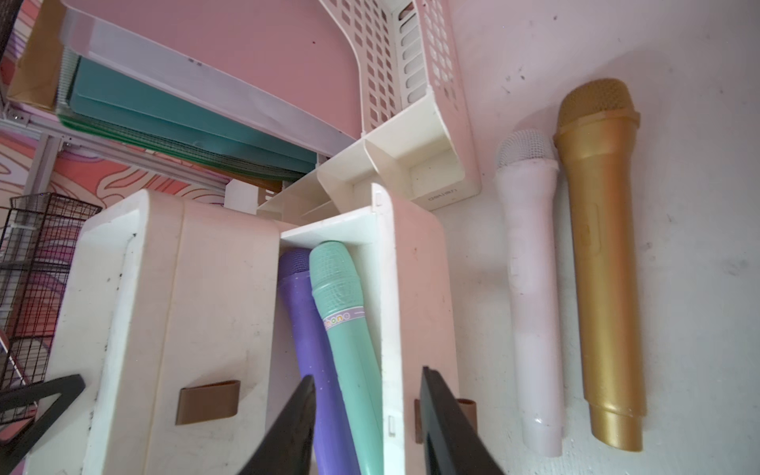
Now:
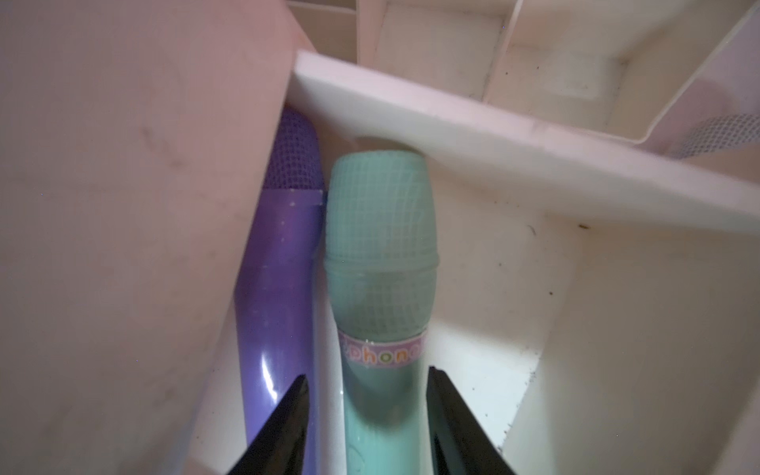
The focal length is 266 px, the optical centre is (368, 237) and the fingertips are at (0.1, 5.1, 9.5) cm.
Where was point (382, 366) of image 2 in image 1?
[334, 325]
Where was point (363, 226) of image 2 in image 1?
[316, 274]
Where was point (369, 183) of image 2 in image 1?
[315, 258]
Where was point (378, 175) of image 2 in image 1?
[317, 254]
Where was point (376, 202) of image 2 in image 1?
[313, 264]
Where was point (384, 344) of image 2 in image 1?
[330, 315]
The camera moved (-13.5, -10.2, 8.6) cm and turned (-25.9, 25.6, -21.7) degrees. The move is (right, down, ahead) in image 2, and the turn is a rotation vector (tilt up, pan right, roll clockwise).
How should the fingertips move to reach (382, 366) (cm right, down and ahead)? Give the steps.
Match in image 1: (334, 325)
Lens distortion: small
With the camera's turn undone = (334, 325) rotated by (25.9, -25.6, 21.7) degrees = (188, 160)
Shift in y = 160 - 366 = -206 px
Pixels from centre = 160 - 237 = -77 px
Depth = (focal length · move down - pixels from centre · move ahead) / shift = (266 · (-10.2) - (-77) · 8.6) / (-206) = (-2713.2 - (-662.2)) / (-206) = -2051 / (-206) = 10.0 cm
Right of the camera ≈ 0.5 cm
Down from the camera ≈ 4.5 cm
Offset = (right, down, depth) - fingertips = (0.5, 4.5, 10.0) - (0.1, 5.1, 9.5) = (0.4, -0.6, 0.5) cm
Would closing now pinch that exact spot? maybe
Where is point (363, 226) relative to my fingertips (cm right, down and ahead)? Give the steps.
Match in image 1: (316, 274)
Lens distortion: small
With the camera's turn undone = (316, 274) rotated by (25.9, -25.6, 21.7) degrees = (175, 88)
Shift in x = 175 - 363 = -188 px
Pixels from centre = 175 - 368 = -193 px
Depth = (focal length · move right - pixels from centre · move ahead) / shift = (266 · (-13.5) - (-193) · 8.6) / (-188) = (-3591 - (-1659.8)) / (-188) = -1931.2 / (-188) = 10.3 cm
Right of the camera = (x - centre x) · depth / focal length = (363 - 368) · 10.3 / 266 = -0.2 cm
Down from the camera = (y - centre y) · depth / focal length = (226 - 237) · 10.3 / 266 = -0.4 cm
Offset = (right, down, depth) - fingertips = (-0.2, -0.4, 10.3) - (0.1, 5.1, 9.5) = (-0.3, -5.5, 0.8) cm
Would closing now pinch that exact spot? no
